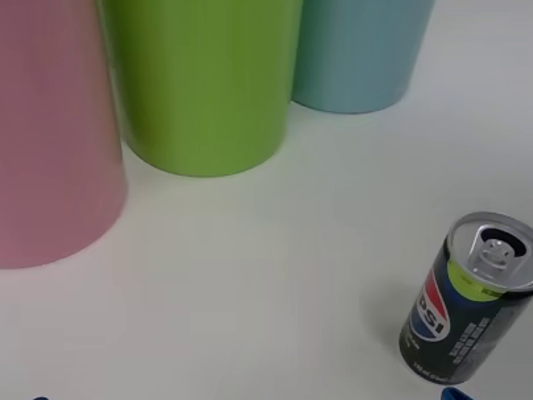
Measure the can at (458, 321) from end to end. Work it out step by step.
True span ~ 10.8 cm
Endpoints: (425, 377), (518, 222)
Apparent span = sqrt((518 - 425)**2 + (377 - 222)**2) = 181 px
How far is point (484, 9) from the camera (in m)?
0.659
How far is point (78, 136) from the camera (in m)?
0.324
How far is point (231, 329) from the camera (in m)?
0.346
